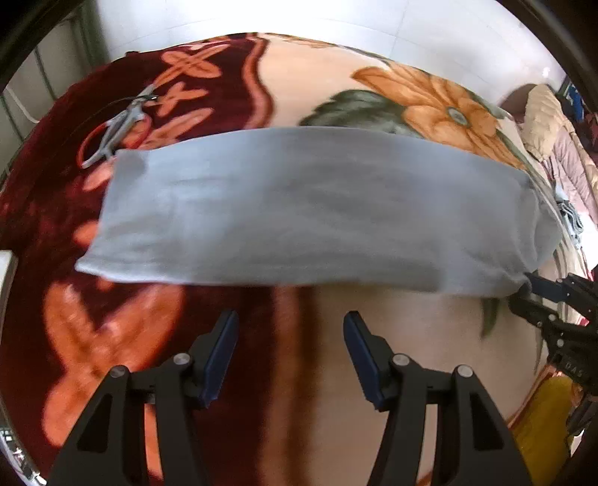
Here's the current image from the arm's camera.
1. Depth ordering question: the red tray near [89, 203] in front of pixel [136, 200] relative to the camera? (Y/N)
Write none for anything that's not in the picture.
none
2. checking depth order, pixel [273, 299] or pixel [452, 227] nearer the camera?
pixel [273, 299]
3. How far away does the plush blanket near [307, 86] sit from the point where this was shot? Write none for anything that's not in the picture.
approx. 285 mm
